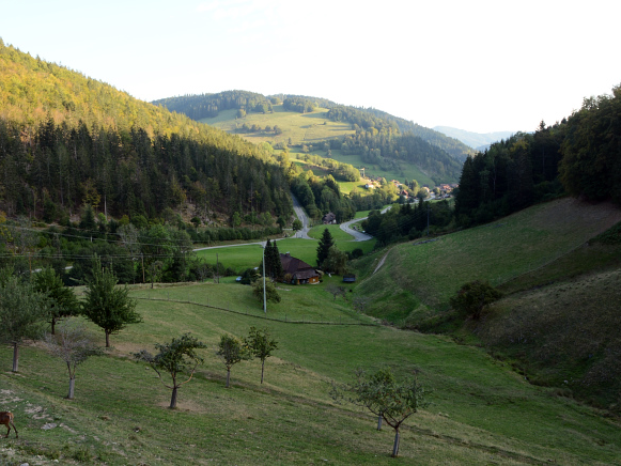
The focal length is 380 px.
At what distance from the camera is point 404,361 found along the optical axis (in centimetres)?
3949

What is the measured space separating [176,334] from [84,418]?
22504 millimetres

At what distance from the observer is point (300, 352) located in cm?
4301

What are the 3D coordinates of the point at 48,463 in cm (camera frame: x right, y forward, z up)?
(-848, 1261, -748)

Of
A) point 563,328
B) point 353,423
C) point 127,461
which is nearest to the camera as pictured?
point 127,461

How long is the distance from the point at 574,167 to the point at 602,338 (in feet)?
140

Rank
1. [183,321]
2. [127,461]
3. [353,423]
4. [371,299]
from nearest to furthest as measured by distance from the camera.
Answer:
1. [127,461]
2. [353,423]
3. [183,321]
4. [371,299]

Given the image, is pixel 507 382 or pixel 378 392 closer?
pixel 378 392

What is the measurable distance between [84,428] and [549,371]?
36.5 m

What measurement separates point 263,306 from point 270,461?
43.3 m

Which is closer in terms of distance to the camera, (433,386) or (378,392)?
(378,392)

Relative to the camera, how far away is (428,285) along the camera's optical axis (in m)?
61.5

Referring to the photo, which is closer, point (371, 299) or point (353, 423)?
point (353, 423)

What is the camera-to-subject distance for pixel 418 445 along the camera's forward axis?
2116 cm

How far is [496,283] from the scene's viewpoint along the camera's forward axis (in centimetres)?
5459

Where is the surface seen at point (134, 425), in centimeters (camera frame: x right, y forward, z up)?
(-840, 1845, -922)

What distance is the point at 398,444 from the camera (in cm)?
1941

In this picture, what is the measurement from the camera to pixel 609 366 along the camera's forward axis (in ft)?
103

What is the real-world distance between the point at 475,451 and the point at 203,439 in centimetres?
1477

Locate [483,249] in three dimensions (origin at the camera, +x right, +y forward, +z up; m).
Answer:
(31.36, 68.16, -3.04)

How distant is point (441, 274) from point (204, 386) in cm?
4714

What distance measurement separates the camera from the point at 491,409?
29.3 m

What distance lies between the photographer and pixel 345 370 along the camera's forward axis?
124 feet
